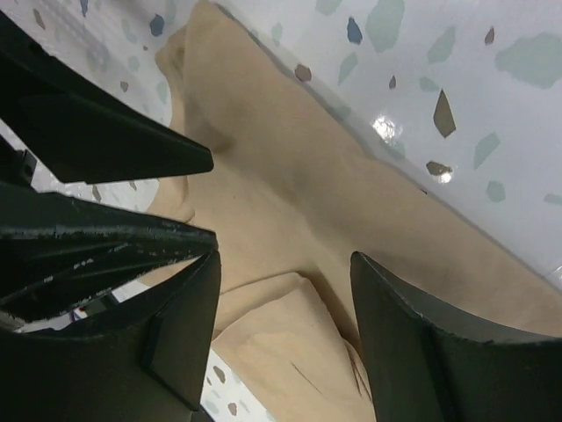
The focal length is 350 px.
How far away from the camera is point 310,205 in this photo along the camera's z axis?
0.171 meters

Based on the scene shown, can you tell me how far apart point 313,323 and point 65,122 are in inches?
6.04

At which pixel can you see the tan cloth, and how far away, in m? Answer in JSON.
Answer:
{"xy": [290, 175], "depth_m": 0.172}

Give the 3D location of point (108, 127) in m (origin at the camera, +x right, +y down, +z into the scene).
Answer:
(-0.076, -0.038, 0.144)

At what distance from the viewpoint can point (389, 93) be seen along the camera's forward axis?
0.494 ft

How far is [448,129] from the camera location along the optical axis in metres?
0.142

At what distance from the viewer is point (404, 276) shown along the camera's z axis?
15.2 cm

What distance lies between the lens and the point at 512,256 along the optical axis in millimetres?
143

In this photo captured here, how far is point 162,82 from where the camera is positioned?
0.237m

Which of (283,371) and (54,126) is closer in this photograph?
(54,126)

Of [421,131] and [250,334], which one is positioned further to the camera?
[250,334]

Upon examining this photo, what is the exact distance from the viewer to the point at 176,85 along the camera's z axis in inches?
8.73

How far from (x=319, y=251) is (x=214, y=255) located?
6.3 cm

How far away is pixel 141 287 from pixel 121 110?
0.266 m

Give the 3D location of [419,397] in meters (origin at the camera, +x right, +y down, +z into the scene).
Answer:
(0.028, 0.038, 0.072)

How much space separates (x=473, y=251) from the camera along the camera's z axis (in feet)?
0.464

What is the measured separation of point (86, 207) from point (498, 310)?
16.2 centimetres

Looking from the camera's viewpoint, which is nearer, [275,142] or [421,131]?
[421,131]
